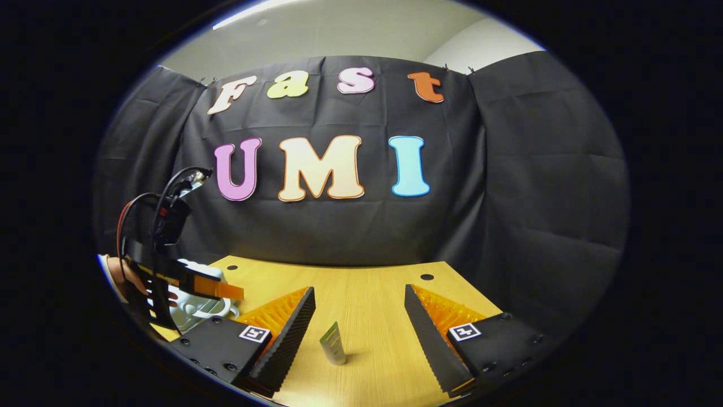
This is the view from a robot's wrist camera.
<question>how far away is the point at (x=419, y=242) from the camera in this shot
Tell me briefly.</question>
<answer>Along the camera's viewing axis, the point at (x=419, y=242) is 77.9 cm out.</answer>
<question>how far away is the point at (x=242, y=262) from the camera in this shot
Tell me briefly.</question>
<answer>Along the camera's viewing axis, the point at (x=242, y=262) is 72.3 cm out.</answer>
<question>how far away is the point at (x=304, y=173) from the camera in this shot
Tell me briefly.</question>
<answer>Along the camera's viewing axis, the point at (x=304, y=173) is 75.9 cm out.</answer>
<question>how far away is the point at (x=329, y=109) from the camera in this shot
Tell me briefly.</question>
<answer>Along the camera's viewing axis, the point at (x=329, y=109) is 77.6 cm out.</answer>
